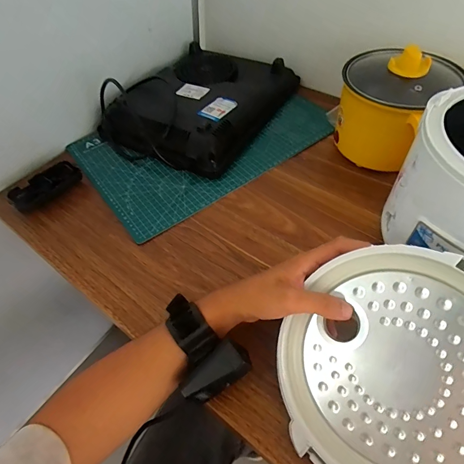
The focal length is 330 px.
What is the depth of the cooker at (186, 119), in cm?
63.2
